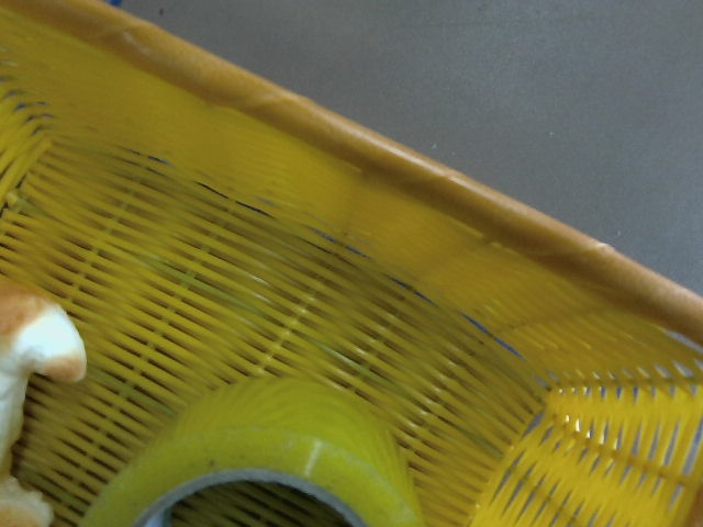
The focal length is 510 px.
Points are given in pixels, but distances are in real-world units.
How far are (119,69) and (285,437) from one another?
4.40 inches

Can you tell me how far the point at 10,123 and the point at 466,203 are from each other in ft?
0.53

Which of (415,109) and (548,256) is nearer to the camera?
(548,256)

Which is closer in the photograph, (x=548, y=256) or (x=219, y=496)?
(x=548, y=256)

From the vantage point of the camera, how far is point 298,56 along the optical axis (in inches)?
7.87

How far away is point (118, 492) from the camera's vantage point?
0.472 feet

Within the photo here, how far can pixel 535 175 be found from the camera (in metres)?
0.20

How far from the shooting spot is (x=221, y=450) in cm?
13.9

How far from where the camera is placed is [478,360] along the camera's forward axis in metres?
0.19

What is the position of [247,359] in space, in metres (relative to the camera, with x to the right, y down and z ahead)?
(-0.039, 0.037, 0.190)

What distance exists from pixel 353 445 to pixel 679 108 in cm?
17.9

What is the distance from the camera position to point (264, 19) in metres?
0.20

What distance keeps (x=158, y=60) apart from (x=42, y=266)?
0.343 ft

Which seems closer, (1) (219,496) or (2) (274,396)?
(2) (274,396)

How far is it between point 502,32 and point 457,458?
165mm

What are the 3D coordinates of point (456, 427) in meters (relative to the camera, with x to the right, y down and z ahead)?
(0.039, 0.062, 0.190)

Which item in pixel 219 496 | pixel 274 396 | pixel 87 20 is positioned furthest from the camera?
pixel 219 496

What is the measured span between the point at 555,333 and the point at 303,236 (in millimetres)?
93

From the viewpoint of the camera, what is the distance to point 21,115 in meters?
0.18

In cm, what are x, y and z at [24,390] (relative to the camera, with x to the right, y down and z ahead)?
(-11.6, 4.6, 17.9)

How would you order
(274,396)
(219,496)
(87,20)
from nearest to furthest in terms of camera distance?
(87,20) → (274,396) → (219,496)

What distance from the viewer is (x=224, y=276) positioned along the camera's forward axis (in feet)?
0.62

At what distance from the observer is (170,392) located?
7.48 inches
